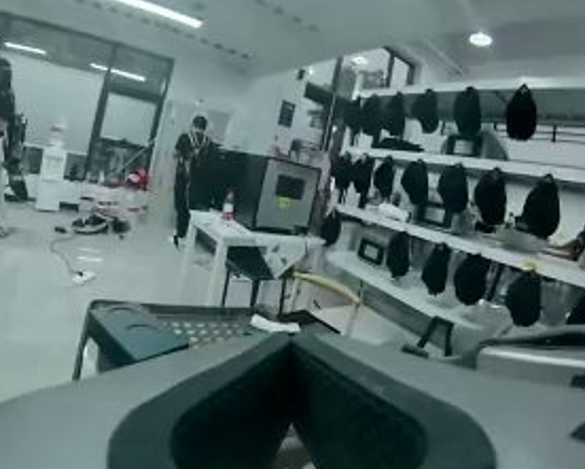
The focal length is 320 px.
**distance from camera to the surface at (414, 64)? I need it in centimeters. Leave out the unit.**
730

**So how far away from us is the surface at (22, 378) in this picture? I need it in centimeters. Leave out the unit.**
121

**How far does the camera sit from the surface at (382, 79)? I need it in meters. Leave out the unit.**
6.86

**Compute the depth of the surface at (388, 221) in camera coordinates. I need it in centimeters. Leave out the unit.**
189

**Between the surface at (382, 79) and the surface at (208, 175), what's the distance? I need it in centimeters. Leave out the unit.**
621

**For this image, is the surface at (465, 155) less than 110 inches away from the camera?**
yes

